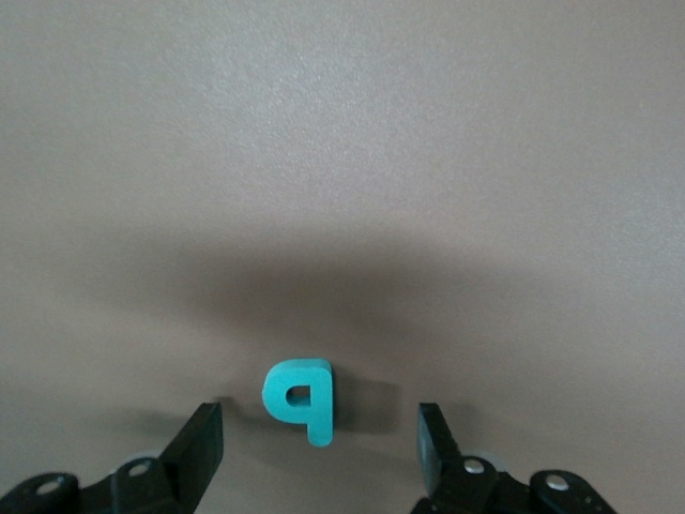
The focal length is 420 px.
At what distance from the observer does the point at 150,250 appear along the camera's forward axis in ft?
0.48

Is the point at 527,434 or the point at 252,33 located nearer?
the point at 252,33

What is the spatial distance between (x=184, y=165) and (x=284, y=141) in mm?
35

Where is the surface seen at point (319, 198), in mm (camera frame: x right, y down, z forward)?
(-9, -22, 145)

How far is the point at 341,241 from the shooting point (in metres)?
0.15

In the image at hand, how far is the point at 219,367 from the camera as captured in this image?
0.504 ft

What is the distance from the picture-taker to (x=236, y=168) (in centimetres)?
14.2

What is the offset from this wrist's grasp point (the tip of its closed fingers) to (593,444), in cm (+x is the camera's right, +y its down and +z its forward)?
(11.0, 1.2, 0.1)

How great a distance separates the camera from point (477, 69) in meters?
0.14

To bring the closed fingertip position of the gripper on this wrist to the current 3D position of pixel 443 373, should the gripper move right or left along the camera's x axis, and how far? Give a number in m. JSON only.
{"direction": "right", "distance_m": 0.048}

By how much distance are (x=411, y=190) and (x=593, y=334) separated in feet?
0.29

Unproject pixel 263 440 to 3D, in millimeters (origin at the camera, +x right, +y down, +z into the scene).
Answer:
(-32, 69, 160)

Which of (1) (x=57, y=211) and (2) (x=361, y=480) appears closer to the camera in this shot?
(1) (x=57, y=211)

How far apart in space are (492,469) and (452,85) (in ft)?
0.39

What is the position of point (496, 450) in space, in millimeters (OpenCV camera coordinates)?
(60, 75, 164)

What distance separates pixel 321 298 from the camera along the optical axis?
151 mm

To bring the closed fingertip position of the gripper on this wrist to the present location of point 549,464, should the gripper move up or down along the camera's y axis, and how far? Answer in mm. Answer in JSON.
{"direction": "down", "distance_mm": 20}

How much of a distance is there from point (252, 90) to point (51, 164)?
0.07 metres

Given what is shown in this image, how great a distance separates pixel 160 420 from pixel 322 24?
0.502 feet

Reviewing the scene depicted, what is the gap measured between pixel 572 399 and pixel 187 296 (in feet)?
0.50

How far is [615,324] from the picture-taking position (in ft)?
0.52

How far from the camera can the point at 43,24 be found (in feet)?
0.43

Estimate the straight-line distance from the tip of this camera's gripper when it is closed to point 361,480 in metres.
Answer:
0.03

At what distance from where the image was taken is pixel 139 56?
134 millimetres
